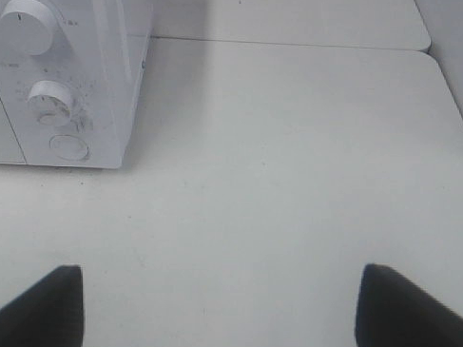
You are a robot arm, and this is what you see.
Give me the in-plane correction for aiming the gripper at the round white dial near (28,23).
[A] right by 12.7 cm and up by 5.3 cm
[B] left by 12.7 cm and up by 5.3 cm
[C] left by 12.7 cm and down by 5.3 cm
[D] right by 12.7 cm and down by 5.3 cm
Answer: [B]
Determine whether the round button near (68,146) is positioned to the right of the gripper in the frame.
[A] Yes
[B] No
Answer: [B]
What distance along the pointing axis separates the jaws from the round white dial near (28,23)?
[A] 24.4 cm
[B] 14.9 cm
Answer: [A]
